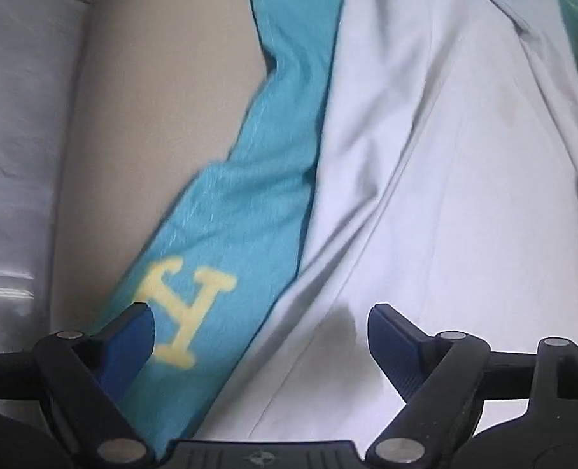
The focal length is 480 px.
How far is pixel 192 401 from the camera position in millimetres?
177

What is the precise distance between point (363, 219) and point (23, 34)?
22.40 inches

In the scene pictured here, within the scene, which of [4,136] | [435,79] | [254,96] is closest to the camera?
[254,96]

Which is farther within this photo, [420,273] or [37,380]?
[420,273]

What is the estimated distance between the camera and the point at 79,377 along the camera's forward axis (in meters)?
0.081

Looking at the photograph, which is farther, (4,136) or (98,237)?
(4,136)

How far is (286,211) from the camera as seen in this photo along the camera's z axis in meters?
0.211

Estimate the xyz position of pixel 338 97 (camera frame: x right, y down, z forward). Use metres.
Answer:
(0.025, -0.067, 0.227)

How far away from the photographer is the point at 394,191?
22.4 cm

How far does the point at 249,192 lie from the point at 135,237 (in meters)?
0.052

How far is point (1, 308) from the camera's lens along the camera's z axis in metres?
0.466

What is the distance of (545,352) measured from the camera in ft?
0.301

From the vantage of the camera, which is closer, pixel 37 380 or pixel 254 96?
pixel 37 380

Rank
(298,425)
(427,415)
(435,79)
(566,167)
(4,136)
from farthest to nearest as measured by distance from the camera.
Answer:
1. (4,136)
2. (566,167)
3. (435,79)
4. (298,425)
5. (427,415)

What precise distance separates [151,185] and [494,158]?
21.7cm

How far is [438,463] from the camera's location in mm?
64

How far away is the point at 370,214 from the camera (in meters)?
0.213

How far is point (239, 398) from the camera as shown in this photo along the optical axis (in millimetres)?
176

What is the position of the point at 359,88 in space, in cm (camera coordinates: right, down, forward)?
(3.7, -7.4, 23.5)

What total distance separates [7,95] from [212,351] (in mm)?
509

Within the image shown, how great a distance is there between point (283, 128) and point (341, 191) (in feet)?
0.132

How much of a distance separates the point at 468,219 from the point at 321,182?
104 mm

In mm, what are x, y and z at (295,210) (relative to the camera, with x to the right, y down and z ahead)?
(3, -11, 214)
